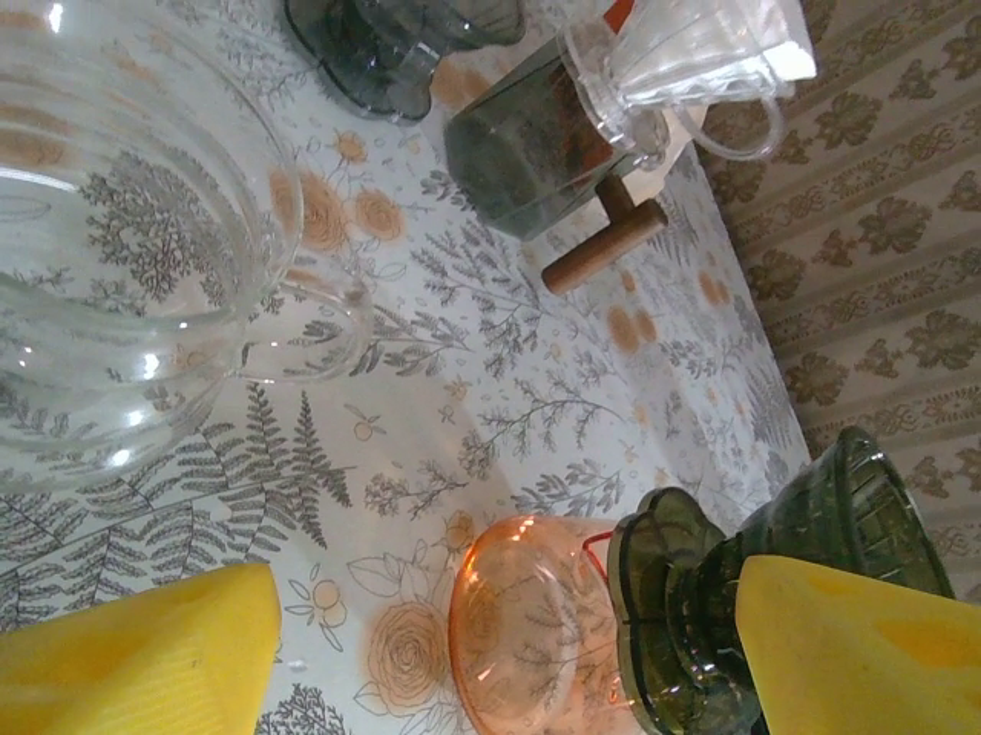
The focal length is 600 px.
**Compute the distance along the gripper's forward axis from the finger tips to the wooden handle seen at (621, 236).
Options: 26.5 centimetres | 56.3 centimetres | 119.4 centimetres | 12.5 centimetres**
26.5 centimetres

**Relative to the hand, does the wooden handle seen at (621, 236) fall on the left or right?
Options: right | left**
right

